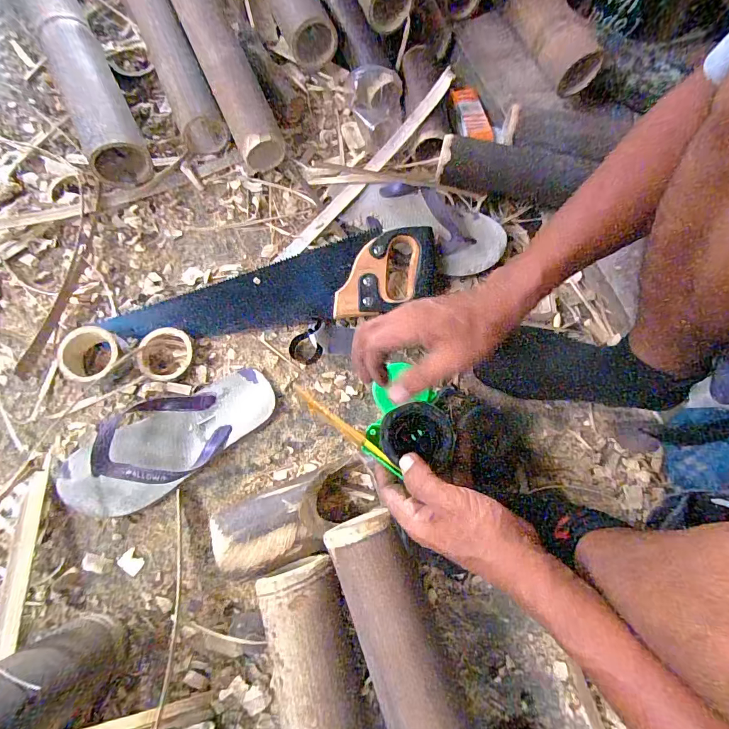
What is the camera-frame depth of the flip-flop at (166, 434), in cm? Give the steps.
Edges: (69, 508), (258, 370)
Actual span across the line of sight ≈ 27.3 cm
Span in the image = √((258 - 69)² + (508 - 370)²) = 234 px
Focal length ≈ 400 px
Depth = focal length × actual span / span in the image = 400 × 27.3 / 234 = 46.7 cm
